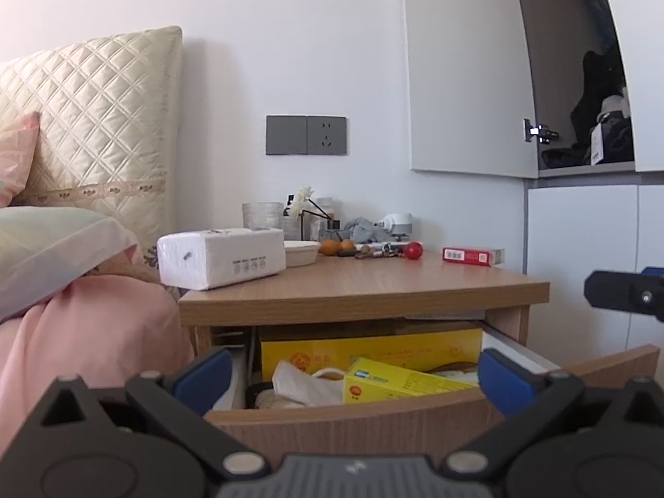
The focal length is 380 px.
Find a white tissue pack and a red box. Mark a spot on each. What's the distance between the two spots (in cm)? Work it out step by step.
White tissue pack: at (212, 257), depth ≈ 36.5 cm
Red box: at (460, 255), depth ≈ 56.3 cm
Gap in the image plane ≈ 30.2 cm
Depth gap = 56.3 - 36.5 = 19.8 cm
Straight-line distance = sqrt(gap in the image plane^2 + depth gap^2) = sqrt(30.2^2 + 19.8^2) = 36.1 cm
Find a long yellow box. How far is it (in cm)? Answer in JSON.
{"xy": [428, 350], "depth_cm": 43.9}
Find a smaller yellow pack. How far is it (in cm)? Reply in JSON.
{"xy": [371, 381], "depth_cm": 32.7}
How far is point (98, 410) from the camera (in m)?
0.065
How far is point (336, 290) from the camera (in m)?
0.377
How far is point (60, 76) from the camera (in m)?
0.507
